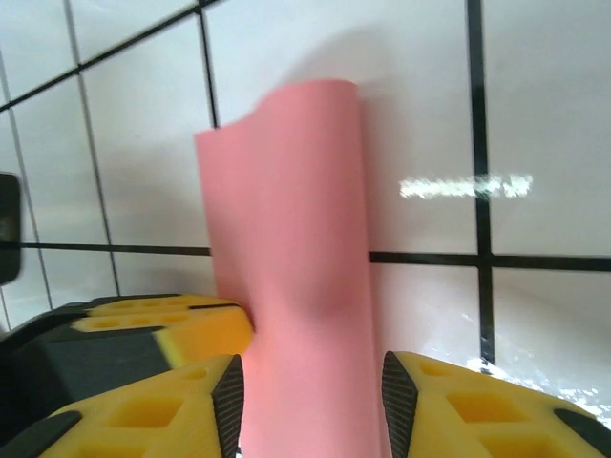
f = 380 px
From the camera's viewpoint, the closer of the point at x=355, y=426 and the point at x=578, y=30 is the point at x=578, y=30.
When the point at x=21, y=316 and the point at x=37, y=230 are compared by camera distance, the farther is the point at x=21, y=316.
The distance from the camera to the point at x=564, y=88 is 90 mm.
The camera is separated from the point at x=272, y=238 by 130 mm.
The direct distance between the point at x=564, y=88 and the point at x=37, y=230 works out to 316 mm.
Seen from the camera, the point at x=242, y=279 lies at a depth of 162 mm.
